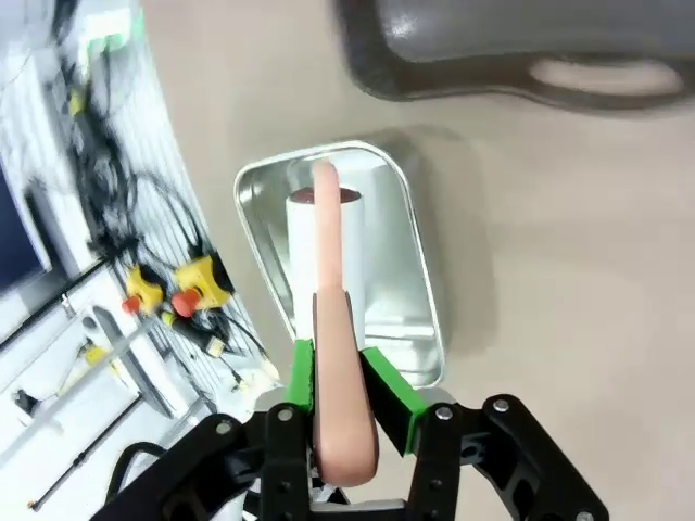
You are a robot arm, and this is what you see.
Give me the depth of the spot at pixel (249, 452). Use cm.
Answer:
9.6
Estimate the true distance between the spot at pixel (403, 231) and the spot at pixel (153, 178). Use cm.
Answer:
51.2
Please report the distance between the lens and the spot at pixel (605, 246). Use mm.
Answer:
214
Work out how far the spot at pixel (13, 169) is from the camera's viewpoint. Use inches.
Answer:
32.6
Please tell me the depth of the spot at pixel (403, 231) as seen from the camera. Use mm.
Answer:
280
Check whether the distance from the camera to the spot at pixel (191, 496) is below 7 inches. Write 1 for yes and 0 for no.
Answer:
1
